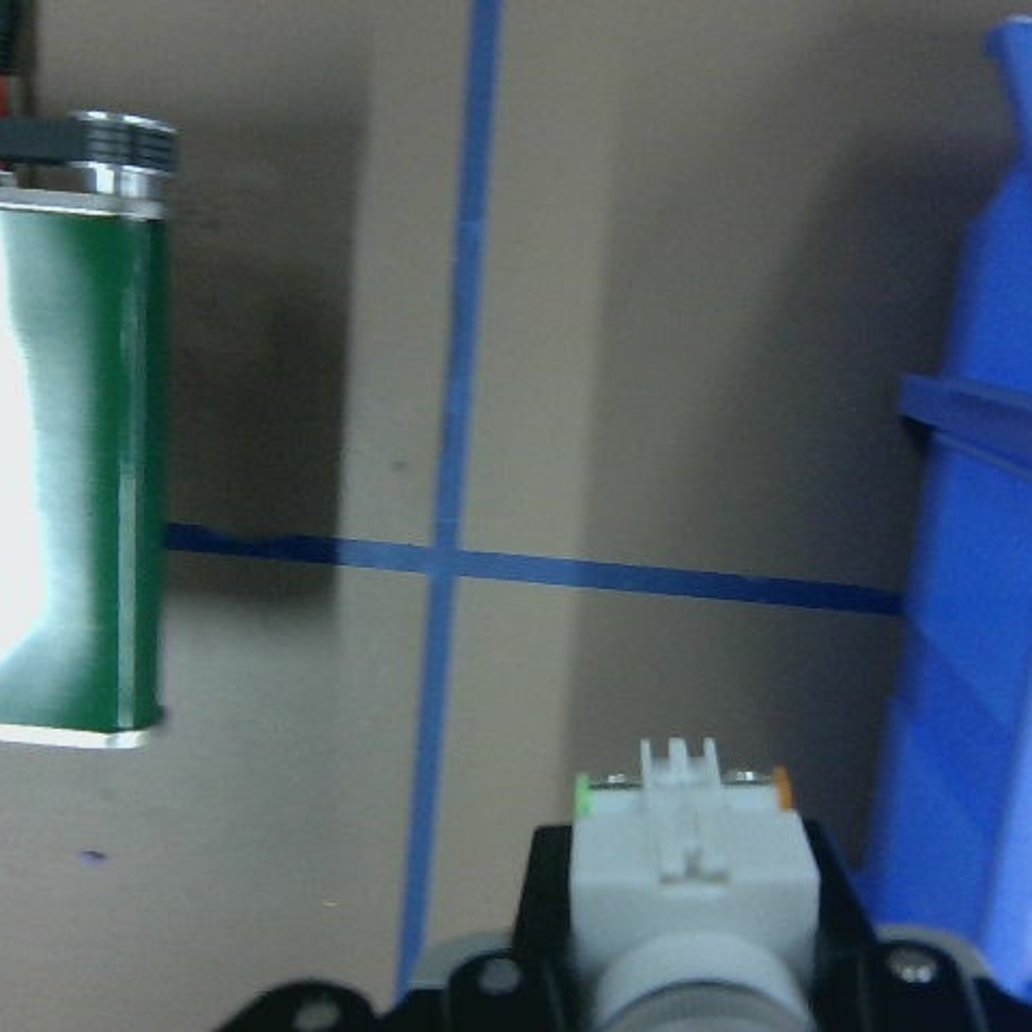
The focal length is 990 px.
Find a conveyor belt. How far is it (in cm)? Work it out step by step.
Pixel: (29, 463)
Edges: (44, 119), (44, 742)
Size in pixels = 742 − 119 = 623 px
Real size ≈ 17.9 cm
Depth = focal length × real size ÷ size in pixels = 990 × 17.9 ÷ 623 = 28.4 cm
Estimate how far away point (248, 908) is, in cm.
39.2
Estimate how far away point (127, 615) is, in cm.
29.6
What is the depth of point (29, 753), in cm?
37.7
